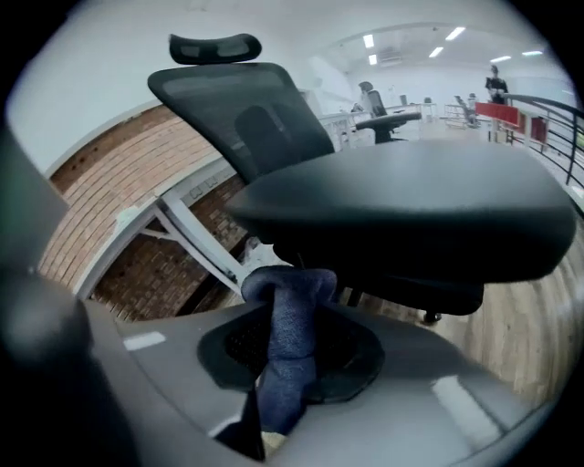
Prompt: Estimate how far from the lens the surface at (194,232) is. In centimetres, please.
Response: 48.7 cm or so.

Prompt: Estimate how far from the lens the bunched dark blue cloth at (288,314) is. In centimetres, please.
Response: 7.9 cm or so.

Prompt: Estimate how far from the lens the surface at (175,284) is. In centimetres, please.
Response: 81.3 cm or so.

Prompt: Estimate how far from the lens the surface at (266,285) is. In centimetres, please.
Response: 9.3 cm or so.

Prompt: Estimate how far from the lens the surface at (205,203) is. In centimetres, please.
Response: 97.2 cm or so.

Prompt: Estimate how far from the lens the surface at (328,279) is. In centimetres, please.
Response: 9.6 cm or so.

